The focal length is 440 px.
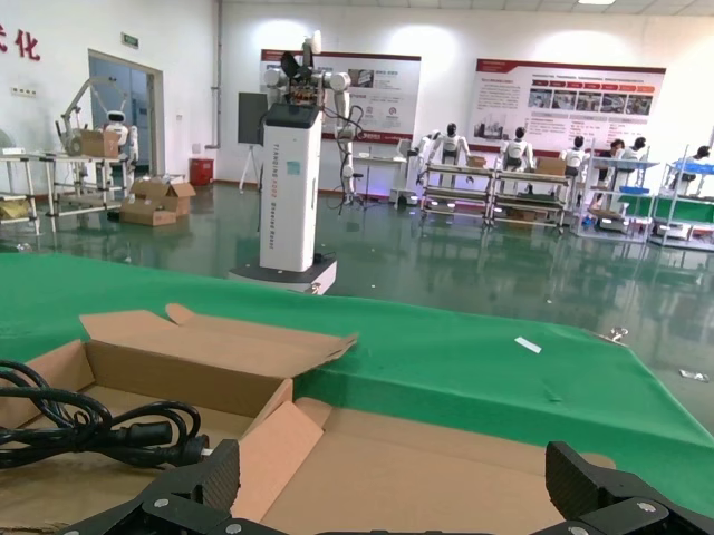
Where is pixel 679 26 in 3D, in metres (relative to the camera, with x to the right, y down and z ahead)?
(4.047, -3.085, 5.461)

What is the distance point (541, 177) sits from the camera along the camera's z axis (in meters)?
5.524

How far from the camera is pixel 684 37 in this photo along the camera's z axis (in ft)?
17.940

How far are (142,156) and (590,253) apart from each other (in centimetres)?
587.1

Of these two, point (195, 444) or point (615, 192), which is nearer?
point (195, 444)

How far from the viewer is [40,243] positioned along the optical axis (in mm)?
3699

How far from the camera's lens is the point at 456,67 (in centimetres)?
603.8

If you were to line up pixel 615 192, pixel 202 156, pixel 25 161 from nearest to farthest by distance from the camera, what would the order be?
pixel 25 161 → pixel 615 192 → pixel 202 156

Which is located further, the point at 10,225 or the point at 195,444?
the point at 10,225

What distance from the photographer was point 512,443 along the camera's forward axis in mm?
445

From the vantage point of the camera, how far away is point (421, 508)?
345mm

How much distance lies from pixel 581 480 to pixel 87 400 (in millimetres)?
371

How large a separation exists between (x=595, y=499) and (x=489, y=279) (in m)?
3.721

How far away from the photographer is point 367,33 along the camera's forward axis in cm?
610.6

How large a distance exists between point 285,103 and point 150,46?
4.335 meters

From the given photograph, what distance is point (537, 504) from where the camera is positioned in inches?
14.15

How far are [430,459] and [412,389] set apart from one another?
102 millimetres

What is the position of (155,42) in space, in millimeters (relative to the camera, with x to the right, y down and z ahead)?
(-2712, -3030, 5758)

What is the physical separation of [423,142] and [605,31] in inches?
107.19

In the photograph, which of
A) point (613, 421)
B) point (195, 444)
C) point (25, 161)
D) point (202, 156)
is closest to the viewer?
point (195, 444)

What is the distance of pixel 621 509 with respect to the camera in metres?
0.103

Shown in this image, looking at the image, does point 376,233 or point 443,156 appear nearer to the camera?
point 376,233

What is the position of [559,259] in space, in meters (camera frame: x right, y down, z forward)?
(2.020, -0.112, 4.397)
